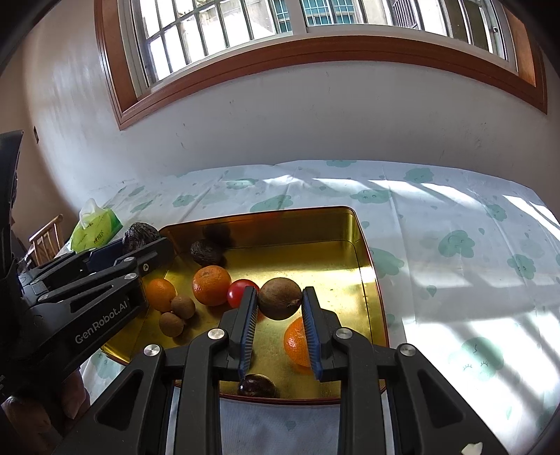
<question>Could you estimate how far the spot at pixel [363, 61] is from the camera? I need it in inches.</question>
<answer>13.3 inches</answer>
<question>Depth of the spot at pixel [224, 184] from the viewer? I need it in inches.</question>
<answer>16.7 inches</answer>
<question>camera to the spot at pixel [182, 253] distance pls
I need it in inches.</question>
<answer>10.8 inches</answer>
